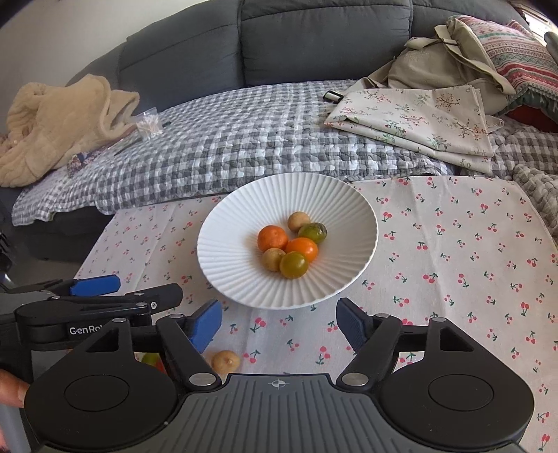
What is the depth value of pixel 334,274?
It's roughly 26.5cm from the lens.
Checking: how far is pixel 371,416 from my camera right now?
About 4.4cm from the camera.
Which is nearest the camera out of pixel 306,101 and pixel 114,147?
The closer one is pixel 306,101.
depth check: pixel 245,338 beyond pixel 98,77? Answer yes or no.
No.
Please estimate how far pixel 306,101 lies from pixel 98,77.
approx 102.2cm
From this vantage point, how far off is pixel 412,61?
It's roughly 49.3cm from the lens.
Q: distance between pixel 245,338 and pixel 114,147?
They're about 85.4cm apart.
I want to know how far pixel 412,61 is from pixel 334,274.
Roughly 62.3cm in a straight line.
